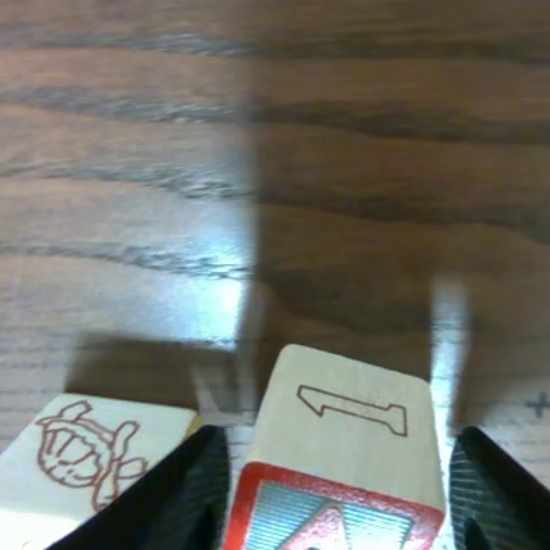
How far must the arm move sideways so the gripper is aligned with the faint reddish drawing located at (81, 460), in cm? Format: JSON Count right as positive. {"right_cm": -4.4}
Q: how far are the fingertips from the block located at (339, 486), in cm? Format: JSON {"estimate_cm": 2.5}
